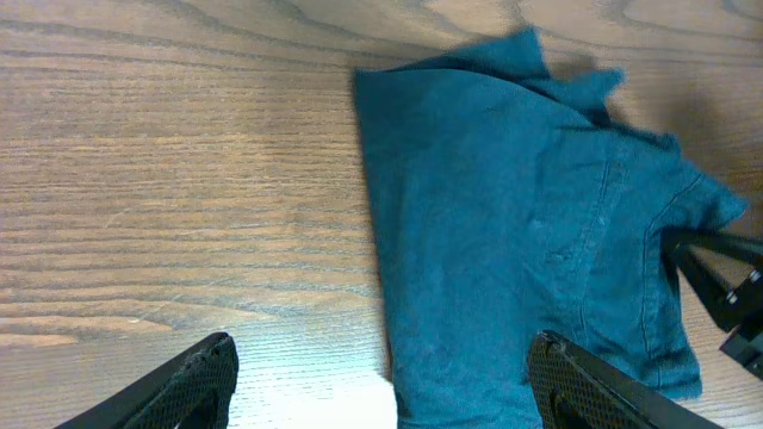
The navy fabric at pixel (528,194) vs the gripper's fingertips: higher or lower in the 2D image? The navy fabric at pixel (528,194) is higher in the 2D image.
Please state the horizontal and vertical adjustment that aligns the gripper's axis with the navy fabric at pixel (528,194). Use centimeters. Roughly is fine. Move the gripper 12 cm to the right and 6 cm down.
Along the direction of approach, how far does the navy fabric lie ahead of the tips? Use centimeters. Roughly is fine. The navy fabric is 23 cm ahead.
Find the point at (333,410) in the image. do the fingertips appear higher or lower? In the image, the fingertips appear higher than the point at (333,410).
